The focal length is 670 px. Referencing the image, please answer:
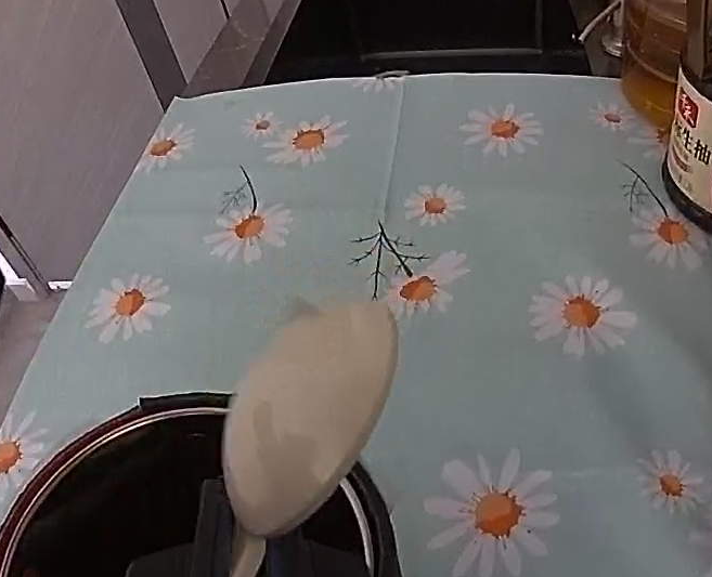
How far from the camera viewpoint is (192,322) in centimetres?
41.1

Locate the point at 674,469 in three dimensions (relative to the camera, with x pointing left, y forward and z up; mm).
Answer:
(-162, 296, -85)

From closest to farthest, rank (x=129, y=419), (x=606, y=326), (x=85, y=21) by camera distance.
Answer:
(x=129, y=419) → (x=606, y=326) → (x=85, y=21)

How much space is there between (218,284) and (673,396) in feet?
0.94

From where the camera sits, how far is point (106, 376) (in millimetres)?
390

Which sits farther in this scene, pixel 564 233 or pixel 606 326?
pixel 564 233

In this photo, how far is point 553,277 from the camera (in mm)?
389

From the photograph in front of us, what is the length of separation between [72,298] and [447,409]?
276 millimetres

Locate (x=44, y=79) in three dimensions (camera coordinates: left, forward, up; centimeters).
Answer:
(61.4, 120.2, 43.9)

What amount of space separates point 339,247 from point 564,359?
0.537 ft

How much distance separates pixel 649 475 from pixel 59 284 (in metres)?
1.74

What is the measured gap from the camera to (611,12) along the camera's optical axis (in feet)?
1.79

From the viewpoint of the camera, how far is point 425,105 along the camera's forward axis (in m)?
0.53

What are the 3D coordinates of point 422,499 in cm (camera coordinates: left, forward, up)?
(-3.4, 31.0, -10.1)

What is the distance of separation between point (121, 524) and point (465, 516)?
0.584 feet

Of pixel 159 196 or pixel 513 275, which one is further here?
pixel 159 196

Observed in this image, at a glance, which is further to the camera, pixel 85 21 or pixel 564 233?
pixel 85 21

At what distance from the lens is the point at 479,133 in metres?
0.49

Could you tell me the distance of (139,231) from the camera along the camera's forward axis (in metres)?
0.48

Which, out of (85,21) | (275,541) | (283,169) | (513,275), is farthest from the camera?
(85,21)

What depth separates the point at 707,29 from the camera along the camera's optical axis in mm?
322

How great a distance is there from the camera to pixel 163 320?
414 mm

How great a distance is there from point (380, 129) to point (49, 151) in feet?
3.63
